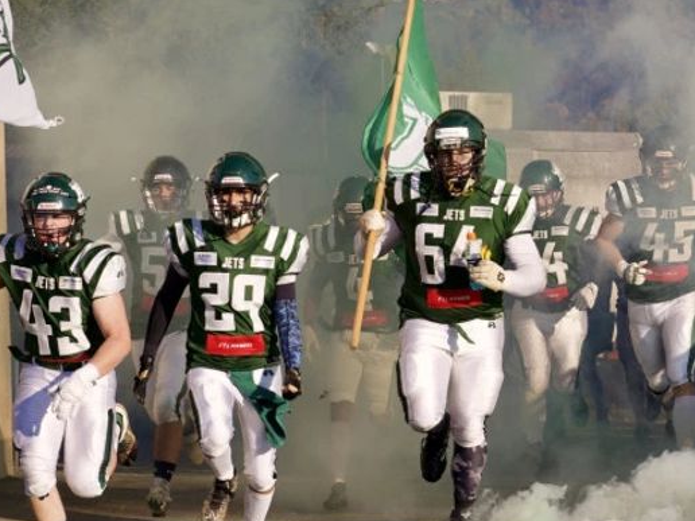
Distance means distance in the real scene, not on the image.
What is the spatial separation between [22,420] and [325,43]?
29.8 metres

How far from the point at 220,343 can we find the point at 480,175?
4.74 feet

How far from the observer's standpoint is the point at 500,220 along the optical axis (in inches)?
358

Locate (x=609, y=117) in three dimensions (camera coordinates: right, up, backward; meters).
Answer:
(8.18, 4.46, -61.49)

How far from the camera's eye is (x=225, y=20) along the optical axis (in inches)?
1123

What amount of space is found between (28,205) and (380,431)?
5186 mm

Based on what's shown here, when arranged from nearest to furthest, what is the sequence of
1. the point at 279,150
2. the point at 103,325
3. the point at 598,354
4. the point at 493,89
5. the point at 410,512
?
the point at 103,325 → the point at 410,512 → the point at 598,354 → the point at 279,150 → the point at 493,89

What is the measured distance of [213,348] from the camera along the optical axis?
898 centimetres

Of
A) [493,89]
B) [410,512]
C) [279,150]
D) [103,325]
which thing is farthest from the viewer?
[493,89]

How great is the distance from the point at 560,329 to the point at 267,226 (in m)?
3.78

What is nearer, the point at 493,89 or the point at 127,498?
the point at 127,498

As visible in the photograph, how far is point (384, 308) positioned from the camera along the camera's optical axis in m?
12.2

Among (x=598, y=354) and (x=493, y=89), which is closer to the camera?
(x=598, y=354)

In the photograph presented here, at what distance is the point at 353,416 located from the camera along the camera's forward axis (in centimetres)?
1252

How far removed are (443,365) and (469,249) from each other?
0.55 meters

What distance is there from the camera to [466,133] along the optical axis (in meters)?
8.97

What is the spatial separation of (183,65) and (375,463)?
15316 mm

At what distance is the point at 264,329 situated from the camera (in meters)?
9.03

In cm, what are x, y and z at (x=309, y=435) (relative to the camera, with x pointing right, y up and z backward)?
(-27, -125, -1392)

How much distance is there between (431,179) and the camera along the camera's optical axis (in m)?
9.19

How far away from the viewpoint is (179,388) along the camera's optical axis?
10747 mm

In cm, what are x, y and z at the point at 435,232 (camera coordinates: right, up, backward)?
(41, 13, -909)

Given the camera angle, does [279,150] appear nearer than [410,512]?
No
